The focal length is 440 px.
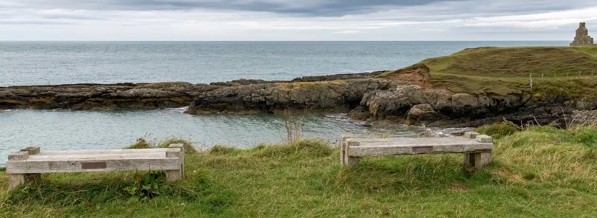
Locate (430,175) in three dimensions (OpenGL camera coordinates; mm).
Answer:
(2021, -1017, -6805)

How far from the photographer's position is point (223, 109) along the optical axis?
30609 millimetres

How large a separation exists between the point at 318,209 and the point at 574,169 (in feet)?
14.4

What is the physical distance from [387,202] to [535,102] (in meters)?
23.9

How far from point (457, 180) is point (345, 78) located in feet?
126

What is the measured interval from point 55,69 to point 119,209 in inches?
2986

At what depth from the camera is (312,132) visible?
23.1 m

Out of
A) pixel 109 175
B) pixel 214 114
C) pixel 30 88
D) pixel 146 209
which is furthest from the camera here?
pixel 30 88

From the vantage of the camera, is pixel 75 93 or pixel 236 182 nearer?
pixel 236 182

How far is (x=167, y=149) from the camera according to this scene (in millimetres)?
6486

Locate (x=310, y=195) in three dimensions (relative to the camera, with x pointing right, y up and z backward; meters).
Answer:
(0.17, -1.24, -6.39)

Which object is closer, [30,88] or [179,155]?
[179,155]

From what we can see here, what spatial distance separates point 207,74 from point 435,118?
155 ft

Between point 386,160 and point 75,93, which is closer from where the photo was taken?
point 386,160

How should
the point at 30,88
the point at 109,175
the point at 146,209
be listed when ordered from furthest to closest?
the point at 30,88 → the point at 109,175 → the point at 146,209

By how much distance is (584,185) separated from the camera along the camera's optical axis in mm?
6571

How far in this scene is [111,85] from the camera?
3797cm

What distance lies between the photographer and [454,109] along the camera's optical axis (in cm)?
2558

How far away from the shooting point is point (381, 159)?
7.86 metres

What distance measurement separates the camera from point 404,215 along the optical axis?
18.2 ft

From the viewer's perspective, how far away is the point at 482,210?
18.7 ft

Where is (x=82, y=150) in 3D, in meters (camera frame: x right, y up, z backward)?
(-3.25, -0.63, -6.64)

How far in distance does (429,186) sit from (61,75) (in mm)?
64931
